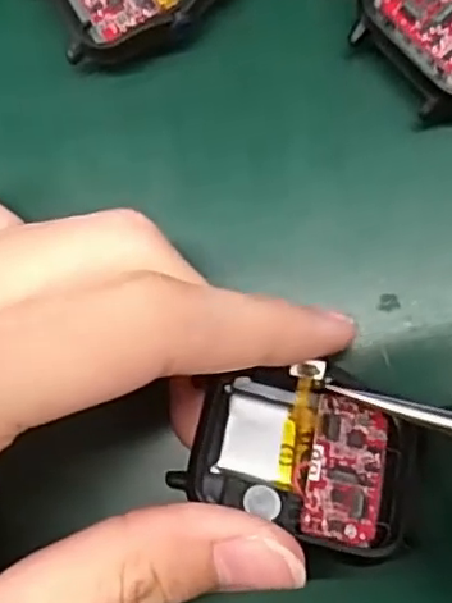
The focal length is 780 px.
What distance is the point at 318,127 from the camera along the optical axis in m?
0.181

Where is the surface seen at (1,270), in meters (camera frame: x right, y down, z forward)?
(-0.039, -0.005, 0.135)

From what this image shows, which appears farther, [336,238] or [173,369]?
[336,238]

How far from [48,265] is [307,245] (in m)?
0.063

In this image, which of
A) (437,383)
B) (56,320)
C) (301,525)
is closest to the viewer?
(56,320)

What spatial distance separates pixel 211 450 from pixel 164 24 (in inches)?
3.71

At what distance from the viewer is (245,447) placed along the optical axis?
0.153m

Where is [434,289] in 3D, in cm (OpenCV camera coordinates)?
(4.5, -0.2, 17.4)

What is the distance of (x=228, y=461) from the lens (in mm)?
150

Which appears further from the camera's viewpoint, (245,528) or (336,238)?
(336,238)

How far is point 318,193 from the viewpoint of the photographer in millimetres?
178

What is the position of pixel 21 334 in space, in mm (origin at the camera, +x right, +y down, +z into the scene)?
(-32, 5, 121)

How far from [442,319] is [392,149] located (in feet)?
0.127

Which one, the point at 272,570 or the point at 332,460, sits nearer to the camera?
the point at 272,570

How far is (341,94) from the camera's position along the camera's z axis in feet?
0.597

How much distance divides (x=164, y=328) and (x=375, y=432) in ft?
0.181

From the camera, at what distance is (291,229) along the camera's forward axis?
177mm

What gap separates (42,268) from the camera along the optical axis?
137 mm

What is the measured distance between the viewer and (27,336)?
12.1 cm

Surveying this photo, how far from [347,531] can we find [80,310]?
0.223 ft

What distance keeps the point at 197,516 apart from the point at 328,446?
3.5 cm

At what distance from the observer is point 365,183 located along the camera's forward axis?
7.00 inches

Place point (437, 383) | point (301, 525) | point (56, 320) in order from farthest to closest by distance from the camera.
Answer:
point (437, 383) → point (301, 525) → point (56, 320)
